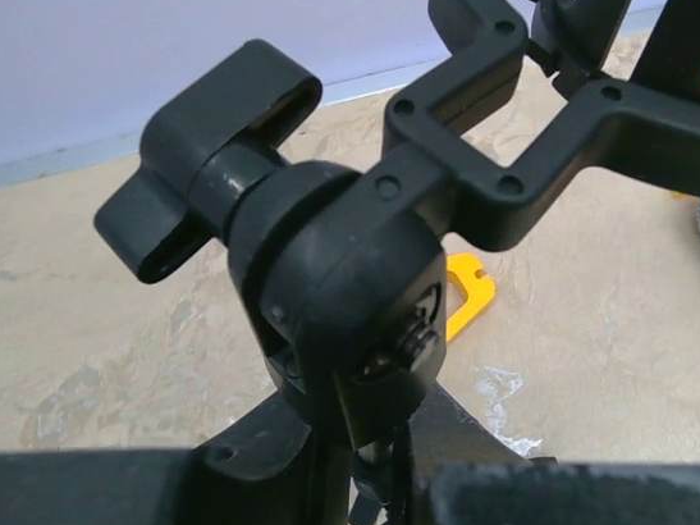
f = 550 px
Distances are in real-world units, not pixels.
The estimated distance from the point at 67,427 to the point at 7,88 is 24.5 cm.
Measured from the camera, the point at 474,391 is 32.7 cm away.
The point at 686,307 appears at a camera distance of 33.3 cm.
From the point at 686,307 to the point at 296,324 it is 34.6 cm.
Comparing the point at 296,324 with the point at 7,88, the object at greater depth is the point at 7,88.
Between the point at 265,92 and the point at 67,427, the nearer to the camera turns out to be the point at 265,92.
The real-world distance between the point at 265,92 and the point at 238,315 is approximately 29.6 cm.
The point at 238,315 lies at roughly 36.8 cm from the camera.
